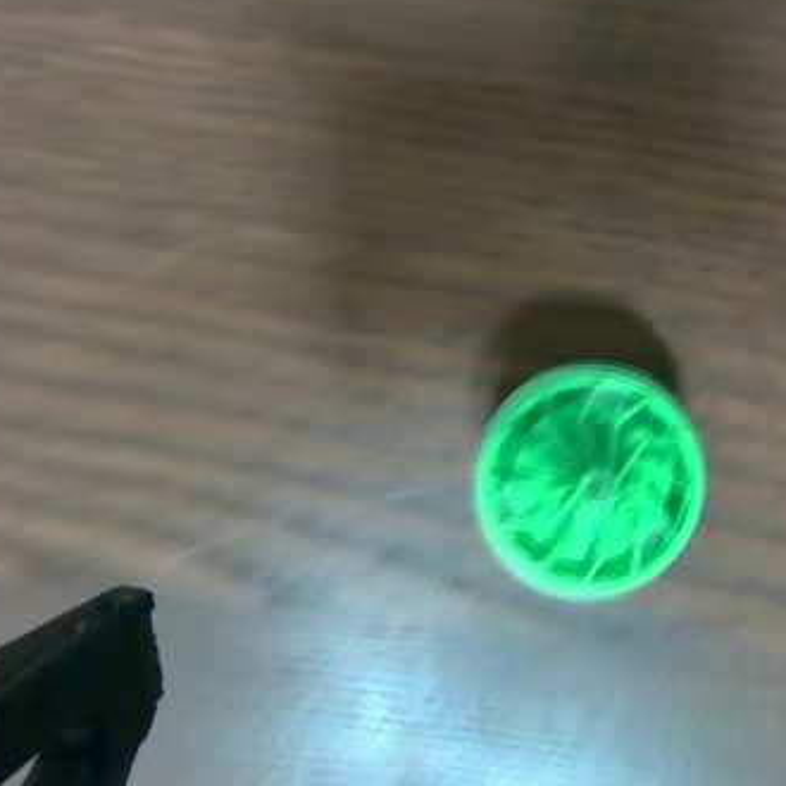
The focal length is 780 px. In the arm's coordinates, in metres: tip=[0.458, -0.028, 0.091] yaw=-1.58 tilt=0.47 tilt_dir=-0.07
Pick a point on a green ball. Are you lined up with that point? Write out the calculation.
Green ball: at (591, 465)
Going straight down, the gripper lands at: (491, 516)
Offset right in the image ≈ 0.022 m
Offset up in the image ≈ 0.011 m
Image right, in the arm's axes = (cos(yaw), sin(yaw)) = (cos(-1.58), sin(-1.58)) = (-0.009, -1.000)
Image up, in the arm's axes = (-sin(yaw), cos(yaw)) = (1.000, -0.009)
Move = offset right × image right + offset up × image up = 0.022 × (-0.009, -1.000) + 0.011 × (1.000, -0.009) = (0.011, -0.022) m
Target = tip + move = (0.458, -0.028) + (0.011, -0.022) = (0.469, -0.050) m
Distance to move = √(0.011² + (-0.022)²) = 0.025 m
Lined up (within 0.02 m)? 0.025 ≥ 0.02, so no
